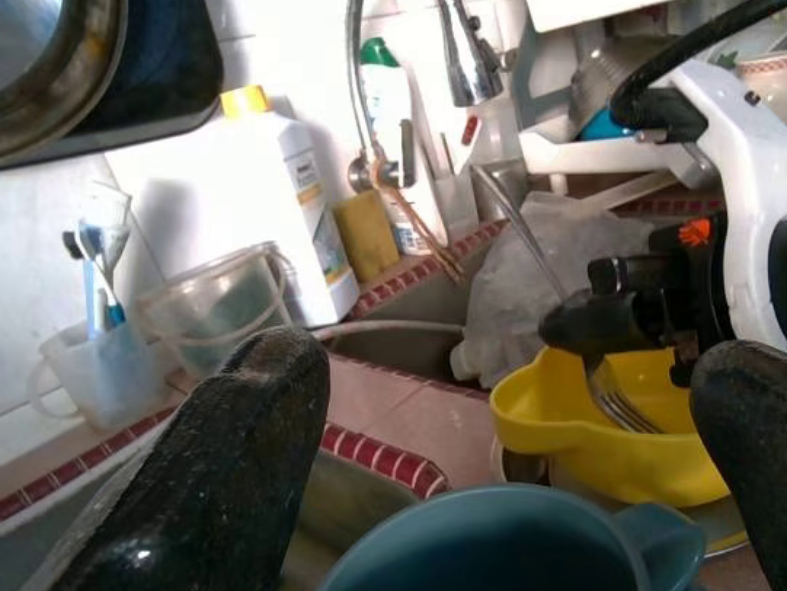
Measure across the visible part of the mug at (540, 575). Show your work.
Physical span ~ 10.1 cm
Edge pixels: (328, 575), (694, 575)
Span in pixels = 694 - 328 = 366 px
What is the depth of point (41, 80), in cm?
39.6
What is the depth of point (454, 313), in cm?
69.4
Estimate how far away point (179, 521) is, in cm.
5.7
